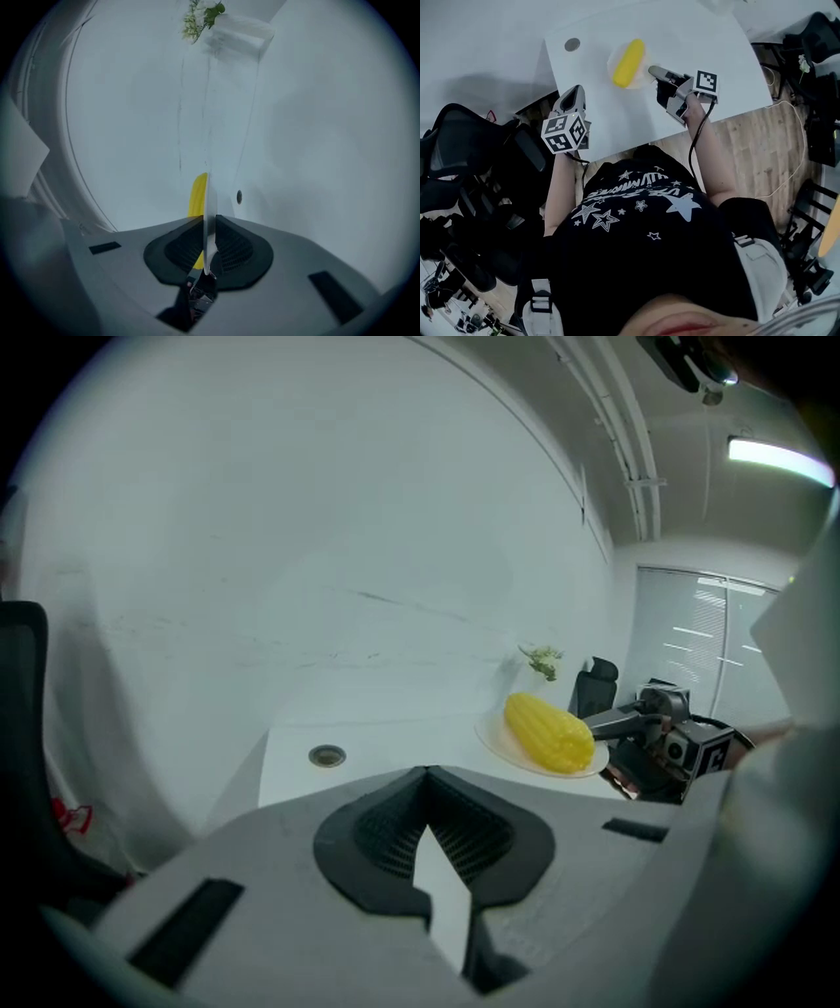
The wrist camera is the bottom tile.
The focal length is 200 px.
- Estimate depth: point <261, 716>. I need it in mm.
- 369 mm
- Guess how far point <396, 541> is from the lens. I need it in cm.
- 43.3 cm
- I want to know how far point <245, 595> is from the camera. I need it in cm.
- 30.0 cm
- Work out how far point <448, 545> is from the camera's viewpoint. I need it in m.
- 0.508 m
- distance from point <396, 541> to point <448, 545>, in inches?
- 6.3 in
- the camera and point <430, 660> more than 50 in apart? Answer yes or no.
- no
